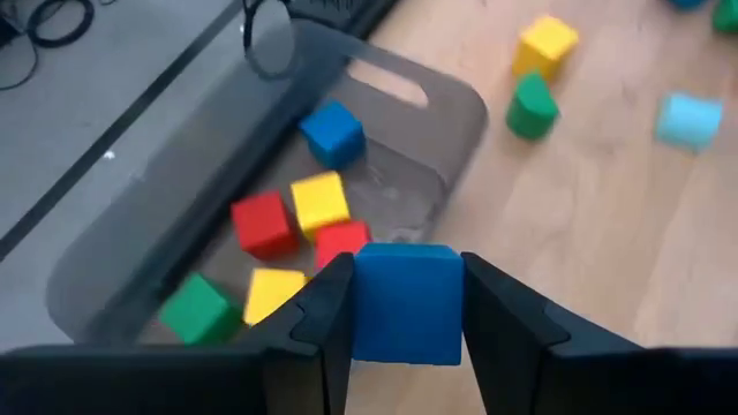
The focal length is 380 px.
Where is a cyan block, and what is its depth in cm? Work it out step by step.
Location: (690, 115)
Edges: (683, 146), (694, 99)
Size in pixels = sqrt((694 - 683)^2 + (146 - 99)^2) = 48 px
Physical size ≈ 3.1 cm
Depth = focal length * physical size / size in pixels = 380 * 3.1 / 48 = 24.5 cm
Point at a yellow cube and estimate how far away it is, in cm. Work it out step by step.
Location: (549, 39)
Edges: (521, 37), (562, 63)
Size in pixels = sqrt((562 - 521)^2 + (63 - 37)^2) = 49 px
Physical size ≈ 3.4 cm
Depth = focal length * physical size / size in pixels = 380 * 3.4 / 49 = 26.4 cm
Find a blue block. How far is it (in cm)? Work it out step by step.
Location: (331, 128)
Edges: (316, 112), (353, 161)
Size in pixels = sqrt((353 - 316)^2 + (161 - 112)^2) = 61 px
Physical size ≈ 4.1 cm
Depth = focal length * physical size / size in pixels = 380 * 4.1 / 61 = 25.5 cm
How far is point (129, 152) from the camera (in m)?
1.339
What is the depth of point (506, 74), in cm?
28.7
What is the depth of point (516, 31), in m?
0.303
